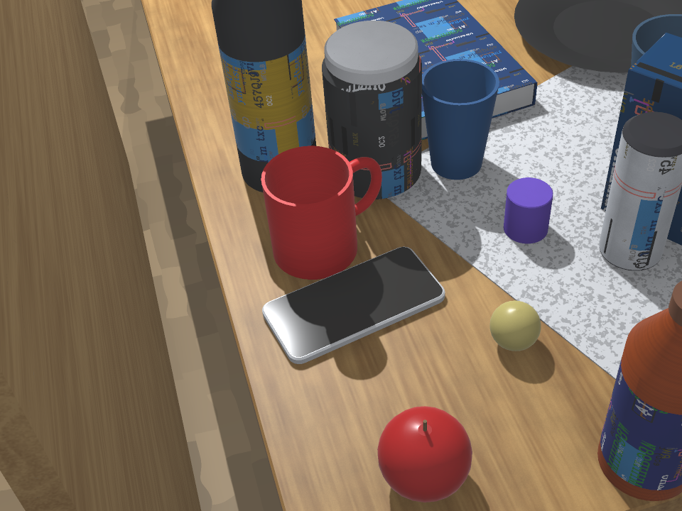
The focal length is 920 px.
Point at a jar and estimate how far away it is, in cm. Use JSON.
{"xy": [375, 102], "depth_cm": 77.4}
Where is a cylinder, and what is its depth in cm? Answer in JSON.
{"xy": [528, 210], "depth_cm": 78.1}
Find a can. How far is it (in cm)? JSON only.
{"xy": [643, 191], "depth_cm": 71.3}
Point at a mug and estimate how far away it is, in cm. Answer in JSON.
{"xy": [320, 225], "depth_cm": 75.2}
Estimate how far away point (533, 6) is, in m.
1.051
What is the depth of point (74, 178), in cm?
77.6
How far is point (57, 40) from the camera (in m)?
0.954
